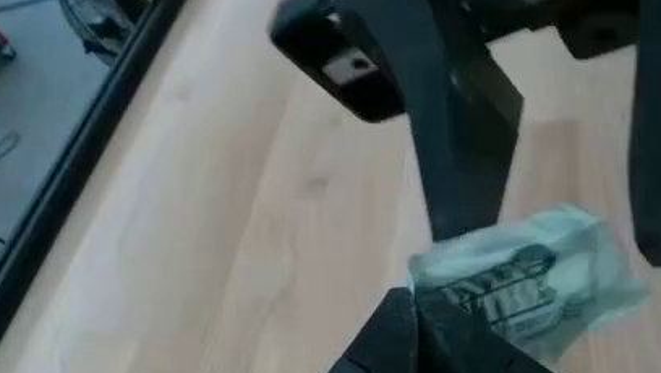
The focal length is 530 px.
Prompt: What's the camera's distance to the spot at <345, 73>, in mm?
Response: ~188 mm

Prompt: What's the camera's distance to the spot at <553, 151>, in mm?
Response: ~271 mm

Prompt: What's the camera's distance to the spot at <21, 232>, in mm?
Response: ~377 mm

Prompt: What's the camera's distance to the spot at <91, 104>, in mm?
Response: ~441 mm

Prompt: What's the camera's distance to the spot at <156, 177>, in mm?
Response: ~383 mm

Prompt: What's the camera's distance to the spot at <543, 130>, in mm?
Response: ~281 mm

